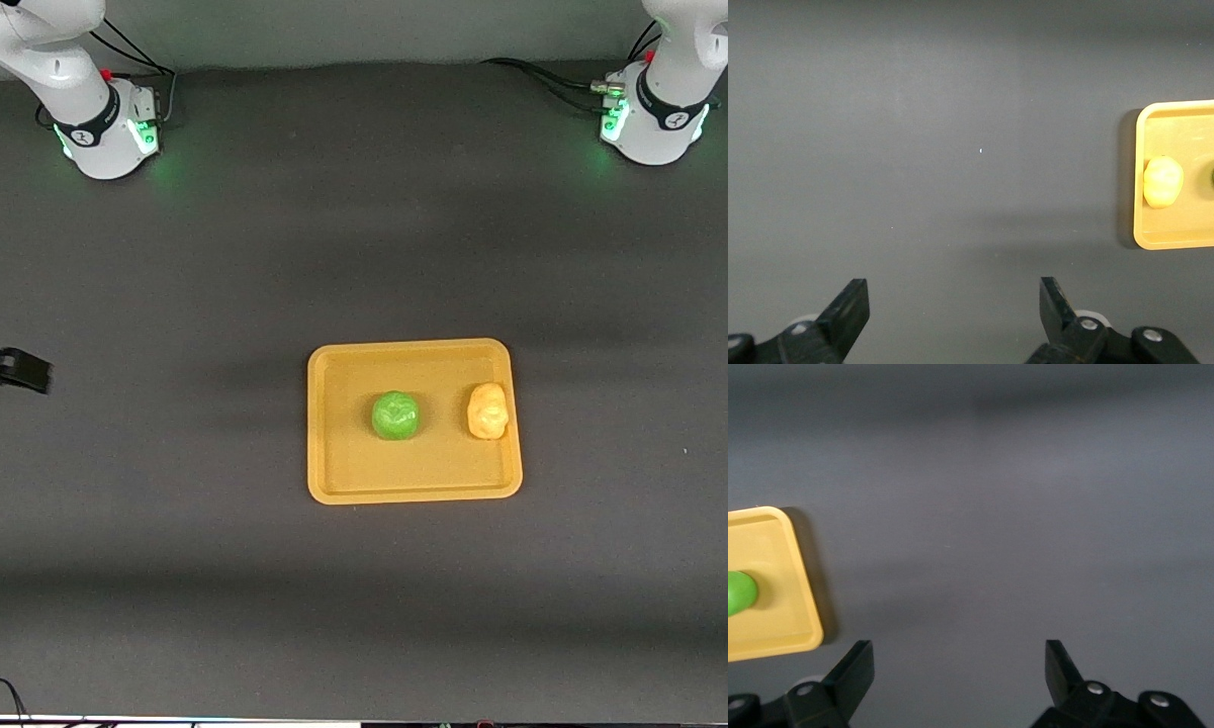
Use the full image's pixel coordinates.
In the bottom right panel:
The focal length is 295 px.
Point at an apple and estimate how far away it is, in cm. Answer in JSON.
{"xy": [740, 594], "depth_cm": 48.8}
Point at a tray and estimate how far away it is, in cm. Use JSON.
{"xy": [774, 641], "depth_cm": 55.3}
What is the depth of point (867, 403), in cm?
47.1
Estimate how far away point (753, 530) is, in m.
0.51
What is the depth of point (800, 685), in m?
0.11
